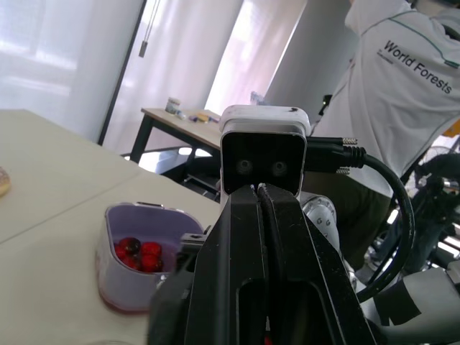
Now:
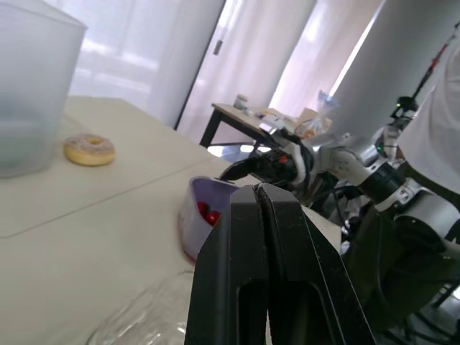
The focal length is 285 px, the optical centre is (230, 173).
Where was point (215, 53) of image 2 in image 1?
[140, 55]
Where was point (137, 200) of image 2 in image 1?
[41, 240]
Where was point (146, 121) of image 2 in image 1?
[60, 135]
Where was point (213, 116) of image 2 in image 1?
[143, 122]
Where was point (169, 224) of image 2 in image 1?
[84, 266]
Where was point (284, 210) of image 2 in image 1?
on the gripper
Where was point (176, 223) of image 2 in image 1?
[93, 262]
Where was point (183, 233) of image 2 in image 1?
[100, 278]
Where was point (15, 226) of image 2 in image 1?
out of view
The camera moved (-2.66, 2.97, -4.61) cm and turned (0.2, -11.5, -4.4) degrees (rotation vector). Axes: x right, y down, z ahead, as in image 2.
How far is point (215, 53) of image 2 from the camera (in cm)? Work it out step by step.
Match in image 1: (140, 55)
Lens distortion: small
Corrected for the turn = (140, 55) rotated by (-0.2, 11.5, 4.4) degrees = (209, 56)
Disparity in x = 209 − 215 = -6 px, too small to triangulate
Depth ≈ 142.3 cm
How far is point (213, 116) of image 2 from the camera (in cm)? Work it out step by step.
Match in image 1: (143, 122)
Lens distortion: small
Corrected for the turn = (143, 122) rotated by (-0.2, 11.5, 4.4) degrees = (207, 121)
Disparity in x = 207 − 213 = -6 px, too small to triangulate
Depth ≈ 149.0 cm
